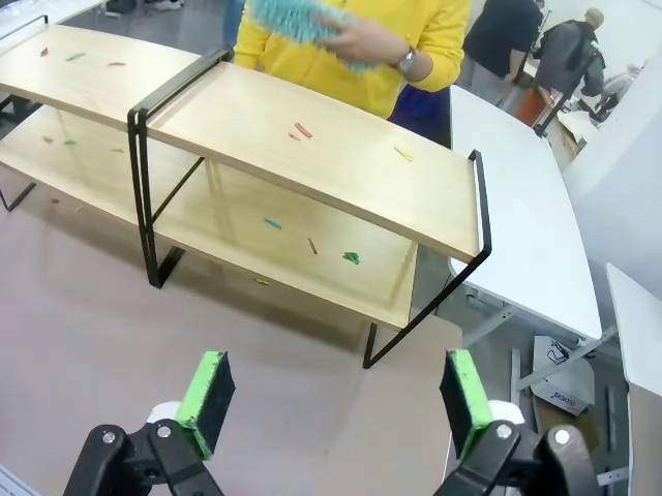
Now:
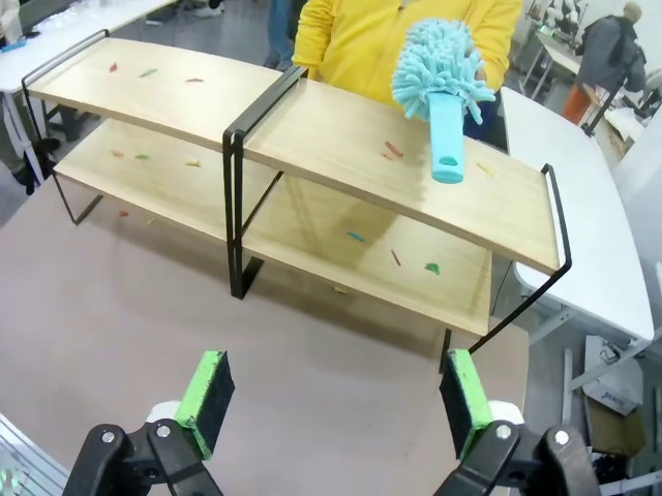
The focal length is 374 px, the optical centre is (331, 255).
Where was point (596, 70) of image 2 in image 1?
[553, 74]
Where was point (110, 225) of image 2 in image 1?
[41, 213]
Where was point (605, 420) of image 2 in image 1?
[555, 419]
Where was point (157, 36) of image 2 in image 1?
[111, 28]
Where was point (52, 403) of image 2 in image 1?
out of view
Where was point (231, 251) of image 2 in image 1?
[143, 236]
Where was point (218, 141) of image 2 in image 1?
[124, 120]
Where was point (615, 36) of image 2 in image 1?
[575, 40]
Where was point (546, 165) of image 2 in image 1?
[474, 152]
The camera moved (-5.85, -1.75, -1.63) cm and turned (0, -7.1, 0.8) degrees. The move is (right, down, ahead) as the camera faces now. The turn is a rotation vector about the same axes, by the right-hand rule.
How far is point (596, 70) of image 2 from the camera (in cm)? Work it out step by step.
Match in image 1: (553, 74)
Lens distortion: too large to triangulate
Estimated depth ~ 203.1 cm
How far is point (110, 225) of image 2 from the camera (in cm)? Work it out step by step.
Match in image 1: (41, 213)
Lens distortion: too large to triangulate
Estimated depth ~ 69.3 cm
